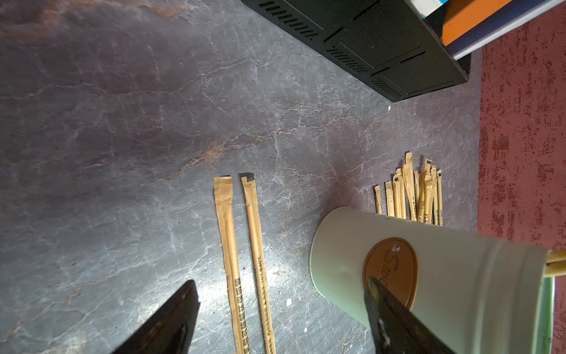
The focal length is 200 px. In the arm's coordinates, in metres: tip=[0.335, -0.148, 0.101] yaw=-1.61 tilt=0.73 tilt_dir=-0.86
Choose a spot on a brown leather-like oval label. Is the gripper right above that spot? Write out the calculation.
Brown leather-like oval label: pixel (390, 263)
Spot straight below the gripper: (224, 239)
Error right in the image: about 0.103 m
Error up in the image: about -0.013 m
Image right, in the arm's axes = (cos(yaw), sin(yaw)) = (cos(-1.61), sin(-1.61)) = (-0.039, -0.999)
Image up, in the arm's axes = (-sin(yaw), cos(yaw)) = (0.999, -0.039)
Move = error right * image right + error up * image up = 0.103 * (-0.039, -0.999) + (-0.013) * (0.999, -0.039) = (-0.017, -0.102) m
Target = tip + move = (0.335, -0.148) + (-0.017, -0.102) = (0.318, -0.250) m
Distance to move = sqrt((-0.017)^2 + (-0.102)^2) = 0.103 m
Lined up (within 0.02 m)? 0.103 >= 0.02, so no
